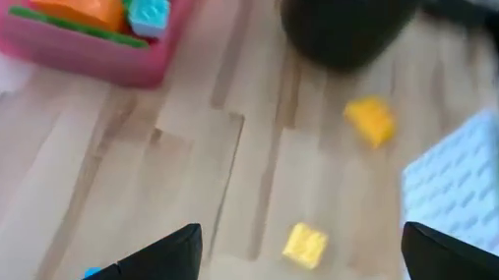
<question>Say whether the yellow block is less than 30cm from the pincer tips.</question>
<answer>yes</answer>
<question>Say whether the black pot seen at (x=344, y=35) is less than 10cm from the pincer tips.</question>
<answer>no</answer>
